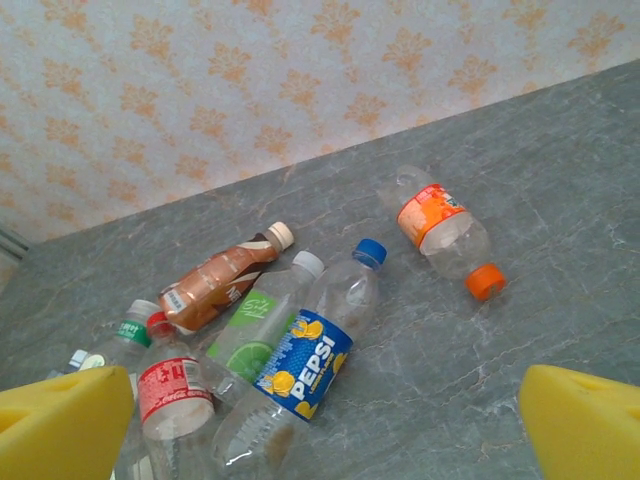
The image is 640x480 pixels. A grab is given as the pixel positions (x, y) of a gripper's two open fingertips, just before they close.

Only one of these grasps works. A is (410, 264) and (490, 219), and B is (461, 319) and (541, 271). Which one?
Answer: A

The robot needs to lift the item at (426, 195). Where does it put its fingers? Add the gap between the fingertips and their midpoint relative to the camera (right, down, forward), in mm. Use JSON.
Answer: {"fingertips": [[398, 247], [464, 201]], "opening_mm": 82, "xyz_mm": [108, -12, 389]}

